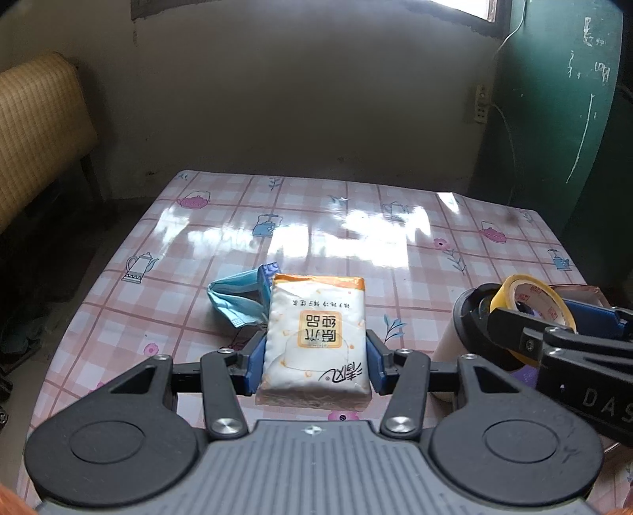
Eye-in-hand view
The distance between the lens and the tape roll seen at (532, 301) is 15.3 centimeters.
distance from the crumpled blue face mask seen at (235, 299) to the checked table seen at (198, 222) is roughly 20.9 centimeters
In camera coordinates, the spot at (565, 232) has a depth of 67.0 centimeters.
